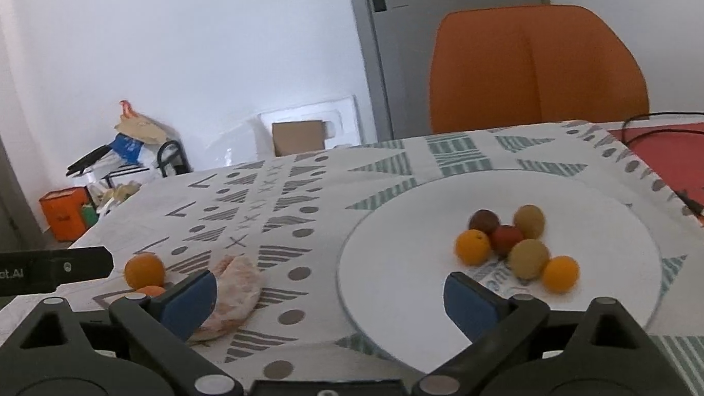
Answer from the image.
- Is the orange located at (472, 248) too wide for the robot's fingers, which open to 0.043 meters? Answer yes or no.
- No.
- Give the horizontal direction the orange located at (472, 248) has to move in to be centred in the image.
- Left.
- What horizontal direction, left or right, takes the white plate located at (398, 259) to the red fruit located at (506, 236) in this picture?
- Right.
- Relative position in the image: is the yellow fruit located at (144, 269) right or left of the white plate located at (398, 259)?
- Left.
